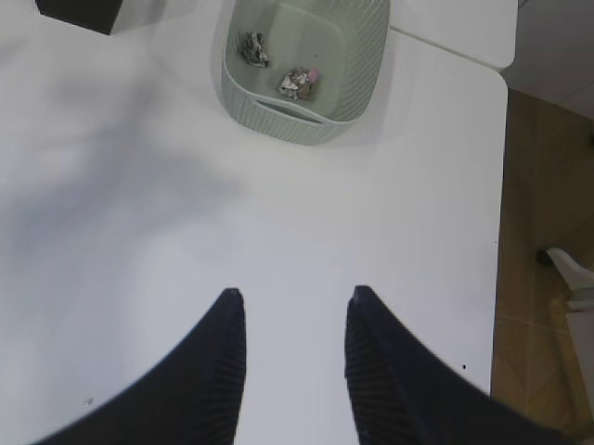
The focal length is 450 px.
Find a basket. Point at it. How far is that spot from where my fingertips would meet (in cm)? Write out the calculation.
Where the fingertips would meet: pixel (294, 300), depth ~ 12.1 cm
Basket: pixel (279, 120), depth ~ 44.4 cm
Ahead = object depth - fingertip depth = 44.4 - 12.1 = 32.3 cm
Right of the fingertips ~ -1.8 cm
Down from the fingertips ~ -10.8 cm
Straight-line distance = sqrt(ahead**2 + right**2 + down**2) = sqrt(32.3**2 + (-1.8)**2 + (-10.8)**2) = 34.1 cm
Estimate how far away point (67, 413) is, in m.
0.39
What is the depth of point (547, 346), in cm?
131.0
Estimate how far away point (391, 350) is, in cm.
8.6
